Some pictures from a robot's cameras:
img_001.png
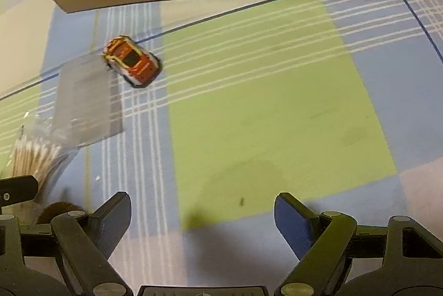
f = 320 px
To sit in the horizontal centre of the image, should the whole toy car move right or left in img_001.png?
Right
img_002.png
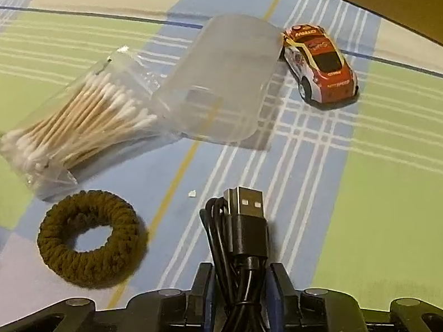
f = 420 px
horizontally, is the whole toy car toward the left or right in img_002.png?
Right
